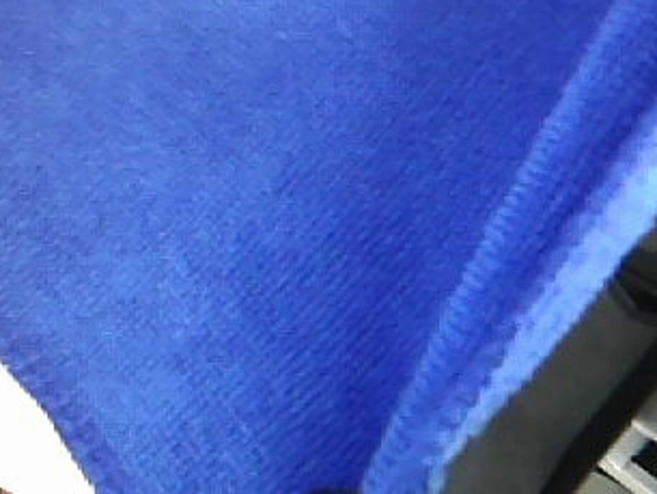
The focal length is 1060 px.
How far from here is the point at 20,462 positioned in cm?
42.4

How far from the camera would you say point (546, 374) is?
0.315m

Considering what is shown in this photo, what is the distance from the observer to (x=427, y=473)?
0.355 ft

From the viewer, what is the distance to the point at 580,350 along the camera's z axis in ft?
1.046

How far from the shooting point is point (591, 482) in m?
0.363

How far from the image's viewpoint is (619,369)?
1.093ft
